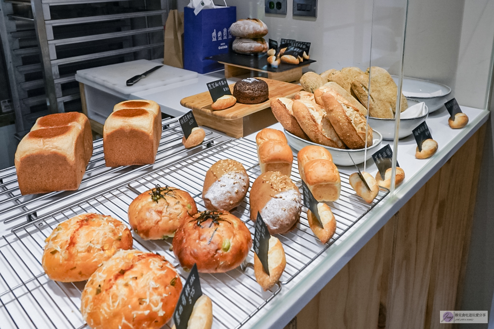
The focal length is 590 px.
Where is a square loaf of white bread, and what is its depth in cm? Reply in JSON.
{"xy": [50, 160], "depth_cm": 108.1}
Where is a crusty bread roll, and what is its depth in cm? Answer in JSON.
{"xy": [83, 246], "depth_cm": 83.9}
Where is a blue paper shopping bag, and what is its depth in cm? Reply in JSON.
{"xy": [207, 37], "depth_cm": 198.7}
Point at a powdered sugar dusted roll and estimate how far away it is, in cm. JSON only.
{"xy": [275, 202], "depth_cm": 93.0}
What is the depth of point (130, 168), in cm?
119.0
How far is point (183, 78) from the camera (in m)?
1.894
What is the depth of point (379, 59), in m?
0.945
